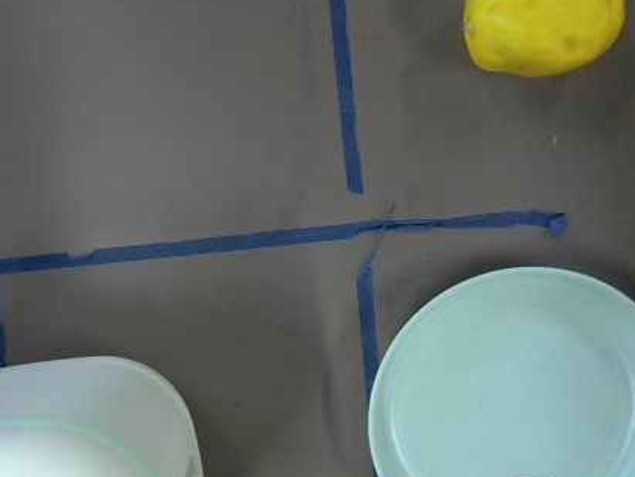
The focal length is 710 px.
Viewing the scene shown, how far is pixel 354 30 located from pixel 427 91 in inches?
2.34

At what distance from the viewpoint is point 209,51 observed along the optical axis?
0.445 m

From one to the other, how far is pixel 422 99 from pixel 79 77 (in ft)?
0.709

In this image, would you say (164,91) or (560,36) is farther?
(164,91)

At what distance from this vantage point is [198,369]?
1.536 ft

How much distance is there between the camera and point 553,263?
0.469m

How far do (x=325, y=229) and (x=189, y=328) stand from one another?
11.0cm

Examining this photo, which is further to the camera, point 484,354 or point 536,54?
point 484,354

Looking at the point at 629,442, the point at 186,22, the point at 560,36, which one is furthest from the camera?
the point at 629,442

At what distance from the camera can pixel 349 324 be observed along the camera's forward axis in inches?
18.45

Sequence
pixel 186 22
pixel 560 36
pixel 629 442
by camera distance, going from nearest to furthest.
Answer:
1. pixel 560 36
2. pixel 186 22
3. pixel 629 442

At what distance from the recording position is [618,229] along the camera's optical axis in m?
0.467

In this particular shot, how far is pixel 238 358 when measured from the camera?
468 mm

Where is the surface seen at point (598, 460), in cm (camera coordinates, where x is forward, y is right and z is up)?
(47.6, 18.4, -14.6)

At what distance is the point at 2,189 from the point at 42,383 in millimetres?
140

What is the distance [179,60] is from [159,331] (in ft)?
0.572

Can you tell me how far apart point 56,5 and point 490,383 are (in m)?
0.365

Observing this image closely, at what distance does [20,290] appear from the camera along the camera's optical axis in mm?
458

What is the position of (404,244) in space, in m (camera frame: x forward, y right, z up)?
(0.464, 0.056, -0.004)

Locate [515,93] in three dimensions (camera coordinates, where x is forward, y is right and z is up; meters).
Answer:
(0.455, 0.124, 0.091)

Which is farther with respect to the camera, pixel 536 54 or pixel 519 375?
pixel 519 375

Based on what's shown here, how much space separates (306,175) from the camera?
0.456m

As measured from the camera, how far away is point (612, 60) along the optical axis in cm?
45.5
